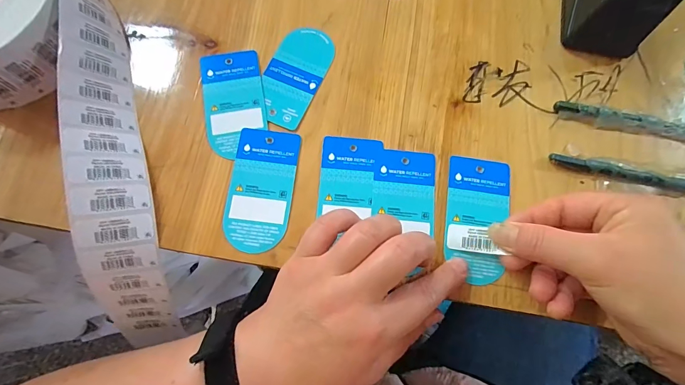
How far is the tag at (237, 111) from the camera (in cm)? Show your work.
Edge pixels: (222, 53), (234, 159)
Actual size ~ 8.5 cm
Size in pixels = sqrt((234 - 222)**2 + (159 - 53)**2) = 107 px
Focal length ~ 350 px
Depth = focal length * actual size / size in pixels = 350 * 8.5 / 107 = 27.8 cm
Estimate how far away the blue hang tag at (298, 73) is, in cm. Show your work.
Edge pixels: (319, 30), (269, 122)
Actual size ~ 8.6 cm
Size in pixels = sqrt((319 - 269)**2 + (122 - 30)**2) = 105 px
Depth = focal length * actual size / size in pixels = 350 * 8.6 / 105 = 28.7 cm
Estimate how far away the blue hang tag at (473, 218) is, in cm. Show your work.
Edge pixels: (481, 159), (472, 285)
Actual size ~ 9.3 cm
Size in pixels = sqrt((481 - 472)**2 + (285 - 159)**2) = 126 px
Depth = focal length * actual size / size in pixels = 350 * 9.3 / 126 = 25.8 cm
